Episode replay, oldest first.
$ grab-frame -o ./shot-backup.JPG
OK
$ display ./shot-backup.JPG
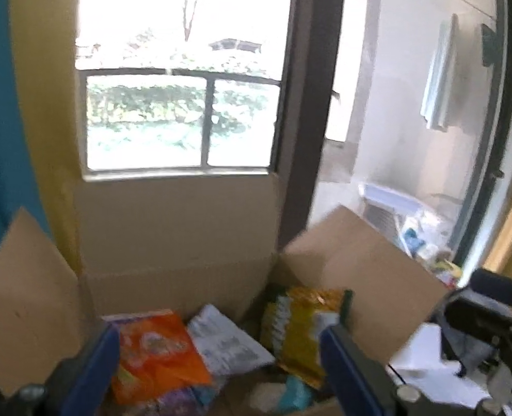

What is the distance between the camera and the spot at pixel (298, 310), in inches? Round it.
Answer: 15 in
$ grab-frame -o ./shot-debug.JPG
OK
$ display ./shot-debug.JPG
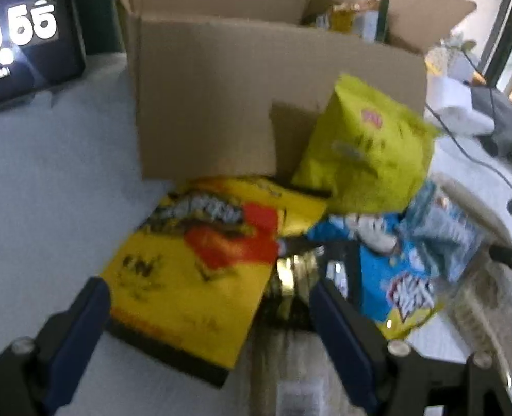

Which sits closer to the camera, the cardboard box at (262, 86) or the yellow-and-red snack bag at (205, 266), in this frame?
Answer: the yellow-and-red snack bag
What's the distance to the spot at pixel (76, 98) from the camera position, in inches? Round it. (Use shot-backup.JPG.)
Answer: 11 in
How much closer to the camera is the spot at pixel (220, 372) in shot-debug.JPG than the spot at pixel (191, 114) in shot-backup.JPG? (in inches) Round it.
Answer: 14 in
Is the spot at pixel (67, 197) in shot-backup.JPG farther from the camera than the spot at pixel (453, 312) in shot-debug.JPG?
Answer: yep
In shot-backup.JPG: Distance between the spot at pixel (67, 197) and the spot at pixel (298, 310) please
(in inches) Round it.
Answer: 12 in
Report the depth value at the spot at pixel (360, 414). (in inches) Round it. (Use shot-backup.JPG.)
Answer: 3 in
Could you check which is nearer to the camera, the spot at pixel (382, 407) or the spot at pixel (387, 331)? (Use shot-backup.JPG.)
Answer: the spot at pixel (382, 407)
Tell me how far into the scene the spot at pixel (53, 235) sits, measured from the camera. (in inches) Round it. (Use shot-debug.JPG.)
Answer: 7 in
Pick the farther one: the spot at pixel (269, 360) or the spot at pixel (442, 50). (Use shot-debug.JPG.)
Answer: the spot at pixel (442, 50)
